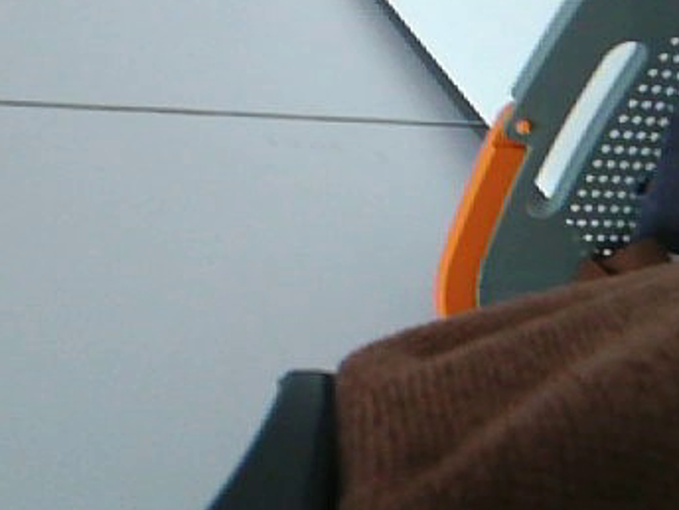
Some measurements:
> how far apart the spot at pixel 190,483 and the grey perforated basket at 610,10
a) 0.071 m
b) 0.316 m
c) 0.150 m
b)
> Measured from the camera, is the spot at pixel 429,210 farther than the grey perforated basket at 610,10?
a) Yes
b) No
a)
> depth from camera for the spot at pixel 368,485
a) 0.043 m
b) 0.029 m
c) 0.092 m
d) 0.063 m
c)
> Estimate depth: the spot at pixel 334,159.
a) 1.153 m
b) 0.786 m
b)
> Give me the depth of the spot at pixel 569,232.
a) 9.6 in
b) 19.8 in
b)
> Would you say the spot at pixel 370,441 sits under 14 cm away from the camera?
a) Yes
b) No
a)
